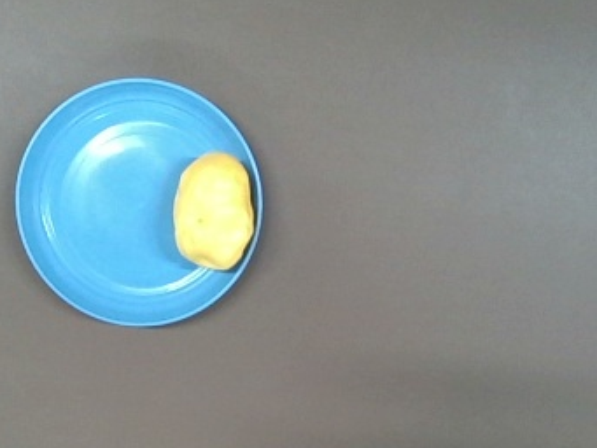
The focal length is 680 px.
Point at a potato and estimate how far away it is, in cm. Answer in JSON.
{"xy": [214, 210], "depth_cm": 52.1}
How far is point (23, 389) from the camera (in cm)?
59.7
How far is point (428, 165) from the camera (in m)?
0.569
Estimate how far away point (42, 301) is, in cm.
58.6
